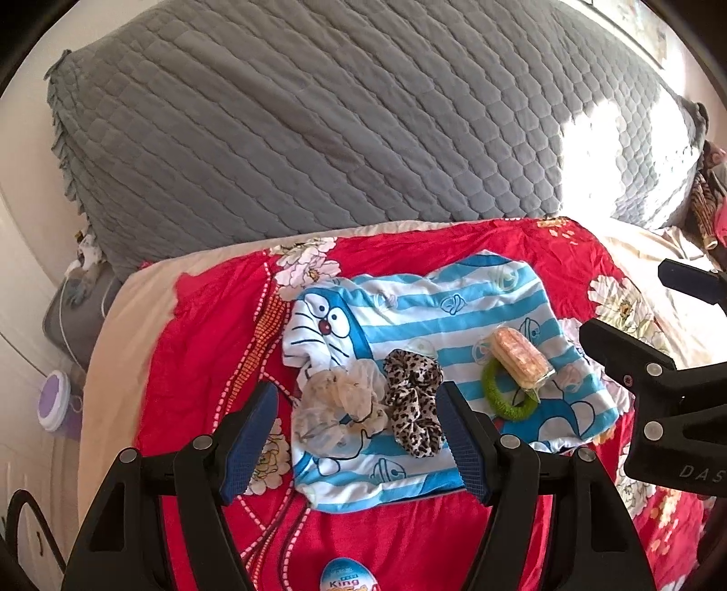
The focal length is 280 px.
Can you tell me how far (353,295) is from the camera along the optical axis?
336 millimetres

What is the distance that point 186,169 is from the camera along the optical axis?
0.379 meters

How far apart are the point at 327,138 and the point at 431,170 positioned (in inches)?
7.51

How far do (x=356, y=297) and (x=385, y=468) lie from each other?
194mm

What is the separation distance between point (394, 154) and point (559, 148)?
372mm

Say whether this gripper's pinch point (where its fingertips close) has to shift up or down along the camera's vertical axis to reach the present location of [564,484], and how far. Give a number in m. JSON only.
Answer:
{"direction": "down", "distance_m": 0.018}

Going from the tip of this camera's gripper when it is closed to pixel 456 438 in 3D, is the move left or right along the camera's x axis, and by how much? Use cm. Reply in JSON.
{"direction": "right", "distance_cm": 3.5}

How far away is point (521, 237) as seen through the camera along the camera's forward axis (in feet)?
1.350

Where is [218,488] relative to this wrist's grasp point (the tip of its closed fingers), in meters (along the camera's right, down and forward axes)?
(-0.037, 0.013, -0.073)

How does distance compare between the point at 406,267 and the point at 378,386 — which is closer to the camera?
the point at 378,386

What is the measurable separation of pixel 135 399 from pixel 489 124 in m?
0.731

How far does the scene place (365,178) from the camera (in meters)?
0.453

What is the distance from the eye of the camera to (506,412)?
21.6cm

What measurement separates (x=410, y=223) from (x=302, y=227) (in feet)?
0.667

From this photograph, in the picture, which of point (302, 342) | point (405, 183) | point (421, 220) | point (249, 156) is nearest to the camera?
point (302, 342)

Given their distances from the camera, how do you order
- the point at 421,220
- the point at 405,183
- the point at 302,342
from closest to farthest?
the point at 302,342
the point at 405,183
the point at 421,220

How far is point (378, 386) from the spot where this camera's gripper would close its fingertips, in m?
0.136

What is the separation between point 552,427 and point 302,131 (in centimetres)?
51.1

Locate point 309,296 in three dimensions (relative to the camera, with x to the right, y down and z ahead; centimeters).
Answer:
(-6.1, -1.9, 33.5)

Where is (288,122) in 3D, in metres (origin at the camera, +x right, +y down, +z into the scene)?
(-0.112, -0.298, 0.364)

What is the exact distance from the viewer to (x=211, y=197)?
1.423 ft

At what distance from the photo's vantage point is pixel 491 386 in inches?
8.78

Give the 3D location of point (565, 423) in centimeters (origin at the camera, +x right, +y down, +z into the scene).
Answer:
(18.9, 10.3, 19.4)

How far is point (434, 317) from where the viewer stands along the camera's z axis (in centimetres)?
34.6

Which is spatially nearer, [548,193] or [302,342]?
[302,342]

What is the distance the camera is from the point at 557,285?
1.119 feet

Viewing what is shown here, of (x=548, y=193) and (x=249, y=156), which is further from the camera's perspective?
(x=548, y=193)
